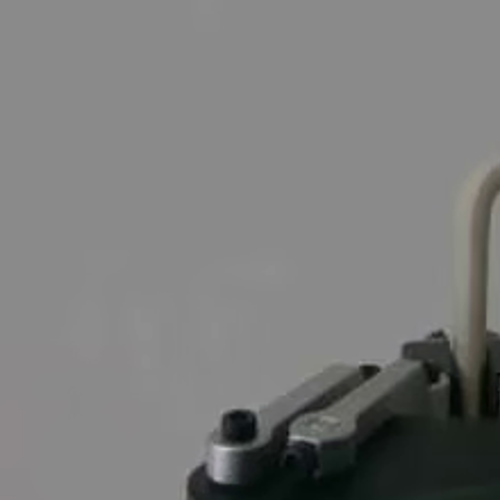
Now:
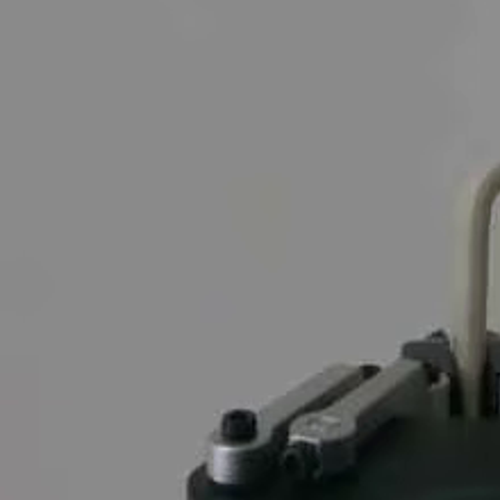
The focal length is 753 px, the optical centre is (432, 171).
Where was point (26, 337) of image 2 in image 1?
[74, 252]
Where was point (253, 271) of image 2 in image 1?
[298, 189]
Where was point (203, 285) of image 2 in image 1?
[249, 202]
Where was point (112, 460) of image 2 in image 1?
[157, 374]
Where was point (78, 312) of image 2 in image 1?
[125, 228]
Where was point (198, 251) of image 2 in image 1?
[245, 168]
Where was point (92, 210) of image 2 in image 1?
[140, 127]
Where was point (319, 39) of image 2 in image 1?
out of view
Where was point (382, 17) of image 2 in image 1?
out of view
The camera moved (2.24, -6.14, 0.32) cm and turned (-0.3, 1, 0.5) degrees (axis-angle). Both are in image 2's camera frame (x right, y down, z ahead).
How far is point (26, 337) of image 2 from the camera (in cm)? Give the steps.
In image 1: (74, 252)
Lens distortion: small
Without the rotation = (74, 252) rotated by (0.3, -1, -0.5) degrees = (59, 252)
Disparity in y = 252 - 337 = -85 px
Pixels from centre = 252 - 171 = 81 px
Depth = (focal length · move down - pixels from centre · move ahead) / disparity = (753 · (-6.14) - 81 · 0.32) / (-85) = (-4623.42 - 25.92) / (-85) = -4649.34 / (-85) = 54.7 cm
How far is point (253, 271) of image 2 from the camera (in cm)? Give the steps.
In image 1: (298, 189)
Lens distortion: small
Without the rotation = (298, 189) rotated by (0.3, -1, -0.5) degrees = (285, 186)
Disparity in y = 186 - 271 = -85 px
Pixels from centre = 186 - 171 = 15 px
Depth = (focal length · move down - pixels from centre · move ahead) / disparity = (753 · (-6.14) - 15 · 0.32) / (-85) = (-4623.42 - 4.8) / (-85) = -4628.22 / (-85) = 54.4 cm
